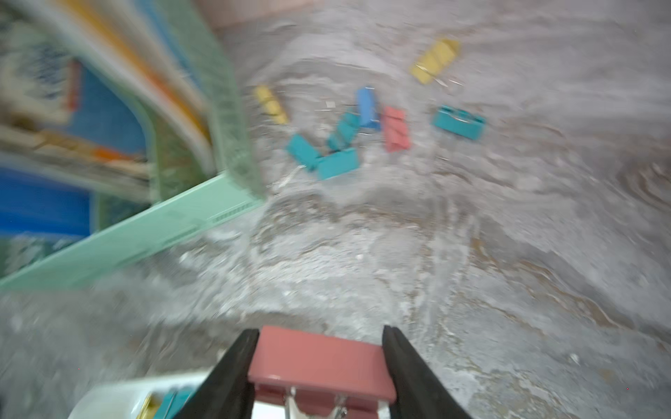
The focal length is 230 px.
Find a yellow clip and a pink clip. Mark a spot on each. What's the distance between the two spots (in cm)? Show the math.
Yellow clip: at (444, 51), depth ≈ 26.2 cm
Pink clip: at (395, 127), depth ≈ 28.6 cm
Offset across the image ≈ 8.6 cm
Depth offset = 28.6 - 26.2 = 2.4 cm
Distance = √(offset across the image² + depth offset²) = √(8.6² + 2.4²) = 8.9 cm
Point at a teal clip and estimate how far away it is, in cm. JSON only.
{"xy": [453, 119], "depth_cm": 27.0}
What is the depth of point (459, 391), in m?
0.22
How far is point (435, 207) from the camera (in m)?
0.26
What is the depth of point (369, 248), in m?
0.27
